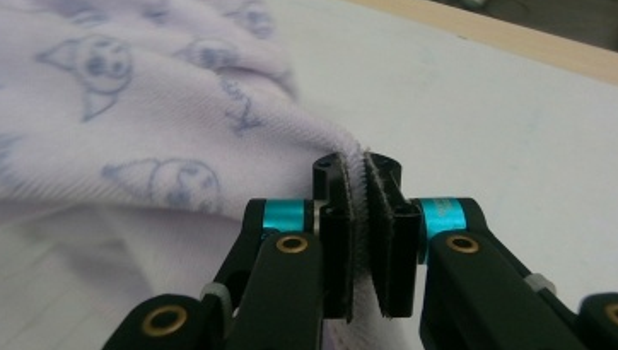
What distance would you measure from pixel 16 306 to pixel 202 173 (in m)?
0.111

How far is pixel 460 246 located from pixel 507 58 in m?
0.245

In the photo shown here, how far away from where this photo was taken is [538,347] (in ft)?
0.160

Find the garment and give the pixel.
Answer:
[127, 122]

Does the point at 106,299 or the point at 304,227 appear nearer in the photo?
the point at 304,227

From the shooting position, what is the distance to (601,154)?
0.209 metres

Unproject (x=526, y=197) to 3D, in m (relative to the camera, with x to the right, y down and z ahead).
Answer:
(0.116, 0.012, 0.195)

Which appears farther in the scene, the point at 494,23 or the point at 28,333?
the point at 494,23

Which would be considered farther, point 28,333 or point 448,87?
point 448,87

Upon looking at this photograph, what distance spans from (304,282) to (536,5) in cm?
179.7

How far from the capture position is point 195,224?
0.572ft

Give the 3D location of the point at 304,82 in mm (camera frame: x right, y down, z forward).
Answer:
(-3, -65, 260)

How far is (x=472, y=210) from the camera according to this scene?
0.274 ft

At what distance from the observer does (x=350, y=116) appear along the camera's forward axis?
9.36 inches

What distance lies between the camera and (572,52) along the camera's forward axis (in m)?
0.288

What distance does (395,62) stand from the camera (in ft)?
0.881

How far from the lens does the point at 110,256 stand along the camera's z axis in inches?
7.42

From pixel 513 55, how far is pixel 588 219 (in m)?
0.137
